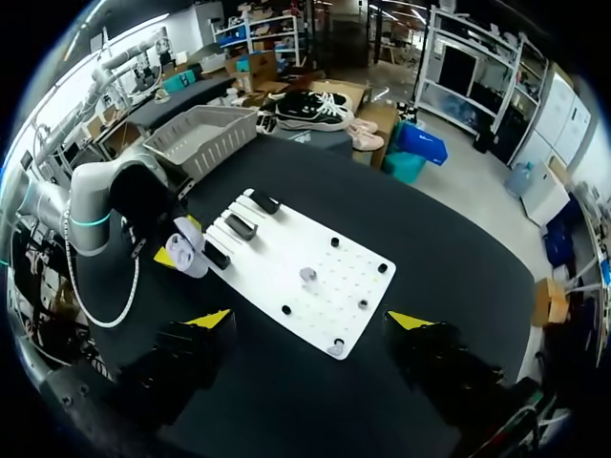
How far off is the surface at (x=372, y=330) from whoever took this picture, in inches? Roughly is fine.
9 in
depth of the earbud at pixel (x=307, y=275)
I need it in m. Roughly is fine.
0.25 m
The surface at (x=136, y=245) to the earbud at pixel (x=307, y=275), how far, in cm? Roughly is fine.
23 cm
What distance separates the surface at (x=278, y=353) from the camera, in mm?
232 mm
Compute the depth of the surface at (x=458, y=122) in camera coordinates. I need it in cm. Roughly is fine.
186 cm
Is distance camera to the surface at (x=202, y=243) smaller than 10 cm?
no
